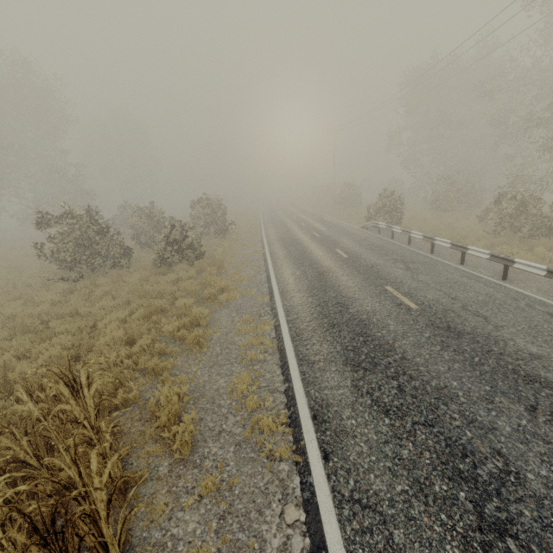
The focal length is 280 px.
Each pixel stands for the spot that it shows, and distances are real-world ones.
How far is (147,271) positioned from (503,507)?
14.0 m

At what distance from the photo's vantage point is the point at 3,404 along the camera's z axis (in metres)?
5.54

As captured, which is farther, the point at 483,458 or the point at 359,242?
the point at 359,242

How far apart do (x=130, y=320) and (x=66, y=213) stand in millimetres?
7660

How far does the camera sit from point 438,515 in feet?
9.86

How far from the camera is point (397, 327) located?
666cm

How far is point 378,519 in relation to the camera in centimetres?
304

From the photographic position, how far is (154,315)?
879 cm

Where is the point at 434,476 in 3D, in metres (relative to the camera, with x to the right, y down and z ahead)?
(1.93, 2.45, 3.38)

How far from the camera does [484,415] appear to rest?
411cm

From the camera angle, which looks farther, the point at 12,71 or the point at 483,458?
the point at 12,71

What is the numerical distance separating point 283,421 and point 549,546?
124 inches

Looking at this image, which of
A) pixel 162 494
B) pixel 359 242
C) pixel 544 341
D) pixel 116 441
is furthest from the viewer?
pixel 359 242

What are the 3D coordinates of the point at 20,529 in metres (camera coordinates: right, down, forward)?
(-2.90, 2.86, 3.13)

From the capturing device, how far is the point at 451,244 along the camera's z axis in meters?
11.7

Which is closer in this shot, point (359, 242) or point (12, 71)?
point (359, 242)

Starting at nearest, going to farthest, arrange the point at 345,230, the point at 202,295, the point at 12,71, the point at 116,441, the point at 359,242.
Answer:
the point at 116,441 < the point at 202,295 < the point at 359,242 < the point at 345,230 < the point at 12,71

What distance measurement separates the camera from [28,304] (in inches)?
430

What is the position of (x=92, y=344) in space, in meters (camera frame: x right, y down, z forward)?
(-4.89, 1.81, 7.37)

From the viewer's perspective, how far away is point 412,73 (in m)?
30.9

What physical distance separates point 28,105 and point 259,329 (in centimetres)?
3435

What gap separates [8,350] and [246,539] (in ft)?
27.7

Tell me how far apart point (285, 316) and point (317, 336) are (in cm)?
148
